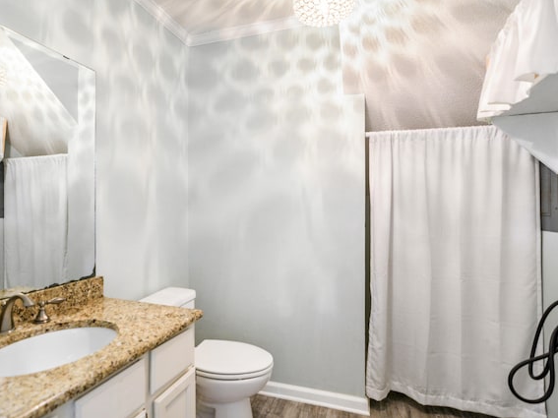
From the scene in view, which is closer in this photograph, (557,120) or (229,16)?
(557,120)

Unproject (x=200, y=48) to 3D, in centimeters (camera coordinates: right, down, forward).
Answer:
(-59, -120, 245)

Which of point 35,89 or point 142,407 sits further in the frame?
point 35,89

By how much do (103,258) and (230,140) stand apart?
1164 millimetres

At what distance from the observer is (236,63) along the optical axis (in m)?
2.36

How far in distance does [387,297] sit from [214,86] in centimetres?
194

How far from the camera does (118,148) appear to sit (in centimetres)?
183

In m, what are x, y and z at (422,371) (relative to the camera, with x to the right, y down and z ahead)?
(0.93, 1.05, 2.17)

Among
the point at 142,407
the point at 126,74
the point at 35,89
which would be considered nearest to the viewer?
the point at 142,407

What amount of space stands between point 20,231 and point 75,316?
42 centimetres

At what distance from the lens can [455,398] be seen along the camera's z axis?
214cm

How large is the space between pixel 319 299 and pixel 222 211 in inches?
36.0

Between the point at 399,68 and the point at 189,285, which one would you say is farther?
the point at 189,285

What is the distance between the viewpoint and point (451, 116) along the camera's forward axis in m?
2.16

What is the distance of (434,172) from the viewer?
2.21 metres

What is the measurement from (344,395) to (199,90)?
7.74 ft

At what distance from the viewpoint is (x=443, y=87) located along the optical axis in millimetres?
2016

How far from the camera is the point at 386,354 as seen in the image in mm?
2241

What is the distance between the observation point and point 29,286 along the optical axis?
1341 millimetres

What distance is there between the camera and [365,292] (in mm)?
2294

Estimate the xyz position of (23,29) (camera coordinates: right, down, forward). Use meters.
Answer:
(-1.10, -0.77, 1.37)

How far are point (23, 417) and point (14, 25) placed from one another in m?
1.49

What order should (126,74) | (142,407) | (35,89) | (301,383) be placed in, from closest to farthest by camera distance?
(142,407)
(35,89)
(126,74)
(301,383)
